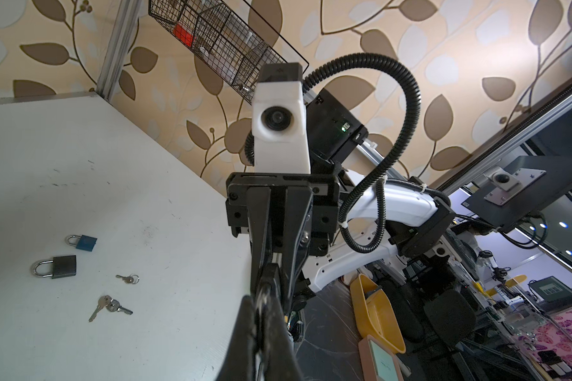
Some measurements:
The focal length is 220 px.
1. Judging by the camera view, is the key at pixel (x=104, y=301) farther away than 300 mm from the gripper's fingertips, straight-line? Write 1 for yes and 0 for no.
1
2. To line up with the black padlock at pixel (x=63, y=263), does the gripper go right or left?
Left.
3. Say left or right: where is the small blue padlock at pixel (x=86, y=241) relative to the gripper in the picture?
Left.
